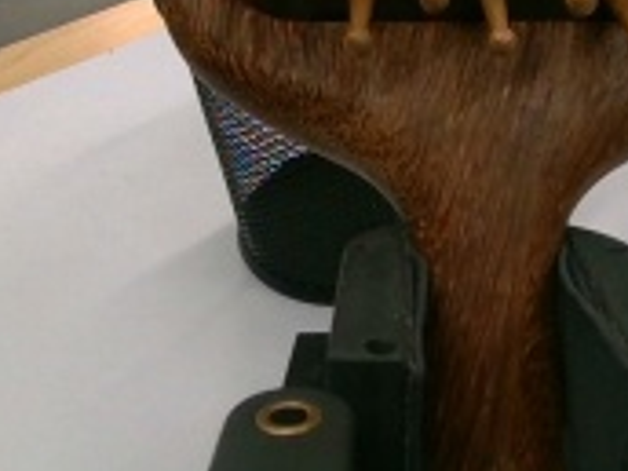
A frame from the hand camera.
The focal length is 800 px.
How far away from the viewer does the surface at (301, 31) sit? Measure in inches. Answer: Maybe 3.7 inches.
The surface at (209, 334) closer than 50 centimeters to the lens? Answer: yes
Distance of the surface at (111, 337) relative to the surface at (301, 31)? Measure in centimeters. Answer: I'd say 18.6 centimeters.
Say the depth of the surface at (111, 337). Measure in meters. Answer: Approximately 0.260 meters.
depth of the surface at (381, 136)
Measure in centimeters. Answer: I'd estimate 9.3 centimeters.
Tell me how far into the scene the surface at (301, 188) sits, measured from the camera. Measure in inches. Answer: Depth: 9.2 inches.
